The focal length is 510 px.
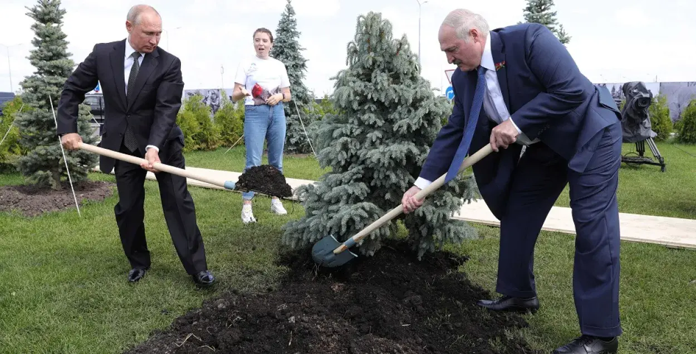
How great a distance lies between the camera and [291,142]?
14766 millimetres

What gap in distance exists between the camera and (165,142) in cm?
414

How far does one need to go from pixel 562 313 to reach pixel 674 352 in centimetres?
74

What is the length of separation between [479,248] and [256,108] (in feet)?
10.2

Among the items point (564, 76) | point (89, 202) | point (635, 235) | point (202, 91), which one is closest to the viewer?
point (564, 76)

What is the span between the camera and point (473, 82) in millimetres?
3350

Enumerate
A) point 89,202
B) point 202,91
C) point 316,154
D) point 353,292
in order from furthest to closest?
1. point 202,91
2. point 89,202
3. point 316,154
4. point 353,292

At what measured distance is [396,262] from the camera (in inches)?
173

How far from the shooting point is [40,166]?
313 inches

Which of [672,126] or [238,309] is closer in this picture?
[238,309]

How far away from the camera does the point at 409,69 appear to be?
4379mm

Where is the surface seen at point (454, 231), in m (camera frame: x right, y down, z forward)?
(0.90, 0.46, 4.30)

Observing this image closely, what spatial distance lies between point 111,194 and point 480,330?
21.2 feet

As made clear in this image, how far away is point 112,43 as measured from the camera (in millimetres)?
4184

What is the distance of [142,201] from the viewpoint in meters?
4.40

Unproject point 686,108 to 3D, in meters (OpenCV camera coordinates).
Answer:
(12.35, -2.48, 18.70)

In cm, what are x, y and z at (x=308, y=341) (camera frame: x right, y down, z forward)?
(-23, 96, 299)

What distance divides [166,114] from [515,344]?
121 inches

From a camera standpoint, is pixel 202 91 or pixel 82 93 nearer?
pixel 82 93

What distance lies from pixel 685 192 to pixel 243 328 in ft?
28.7

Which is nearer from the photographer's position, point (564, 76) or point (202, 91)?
point (564, 76)

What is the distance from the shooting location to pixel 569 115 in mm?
3102

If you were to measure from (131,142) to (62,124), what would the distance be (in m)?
0.59
